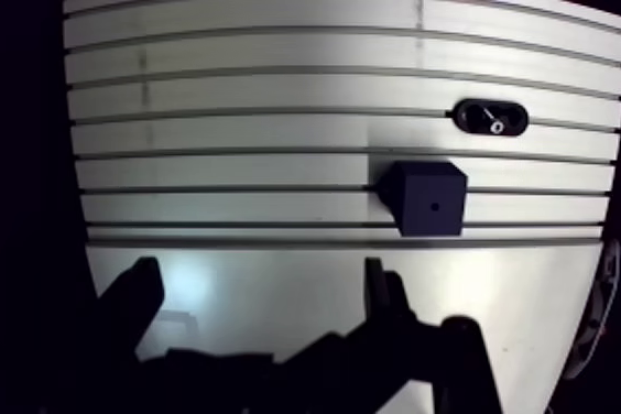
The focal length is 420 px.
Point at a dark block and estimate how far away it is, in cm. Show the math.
Location: (421, 187)
Edges: (421, 162), (421, 236)
Span in pixels = 236 − 162 = 74 px
Physical span ≈ 8.9 cm
Depth = focal length × physical span ÷ span in pixels = 420 × 8.9 ÷ 74 = 50.5 cm
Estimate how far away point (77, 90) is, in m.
0.471
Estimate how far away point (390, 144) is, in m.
0.520
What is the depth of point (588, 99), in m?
0.502
